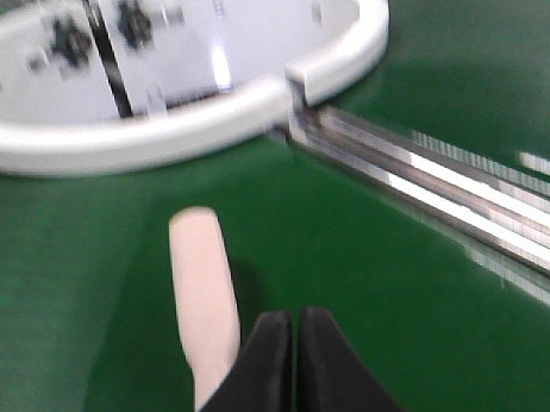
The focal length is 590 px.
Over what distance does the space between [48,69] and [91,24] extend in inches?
4.35

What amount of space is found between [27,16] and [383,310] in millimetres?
809

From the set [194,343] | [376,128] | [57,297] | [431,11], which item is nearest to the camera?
[194,343]

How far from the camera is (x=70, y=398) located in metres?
0.399

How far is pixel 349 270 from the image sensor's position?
45.8cm

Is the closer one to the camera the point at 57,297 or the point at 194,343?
the point at 194,343

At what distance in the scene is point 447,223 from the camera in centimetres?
48.8

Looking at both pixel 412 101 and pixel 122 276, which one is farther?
pixel 412 101

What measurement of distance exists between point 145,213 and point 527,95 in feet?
1.405

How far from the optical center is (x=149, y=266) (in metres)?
0.492

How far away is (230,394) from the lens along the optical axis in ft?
0.282

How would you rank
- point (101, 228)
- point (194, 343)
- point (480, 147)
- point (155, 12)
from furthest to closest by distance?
point (155, 12)
point (480, 147)
point (101, 228)
point (194, 343)

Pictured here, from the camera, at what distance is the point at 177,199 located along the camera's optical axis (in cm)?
56.1

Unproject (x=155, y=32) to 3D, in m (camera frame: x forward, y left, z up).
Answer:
(1.080, 0.217, 0.315)

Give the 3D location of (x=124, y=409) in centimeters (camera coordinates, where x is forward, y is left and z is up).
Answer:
(38.6, 9.7, -13.2)

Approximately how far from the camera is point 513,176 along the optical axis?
1.741 ft

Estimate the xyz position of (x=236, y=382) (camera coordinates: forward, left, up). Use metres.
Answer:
(0.090, 0.006, -0.027)

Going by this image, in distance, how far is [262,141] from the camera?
2.074ft

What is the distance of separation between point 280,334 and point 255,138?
0.539 meters

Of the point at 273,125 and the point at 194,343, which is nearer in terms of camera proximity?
the point at 194,343

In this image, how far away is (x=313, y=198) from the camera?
0.539 meters

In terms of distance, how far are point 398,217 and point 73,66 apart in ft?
2.368

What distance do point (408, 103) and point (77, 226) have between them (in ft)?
1.241
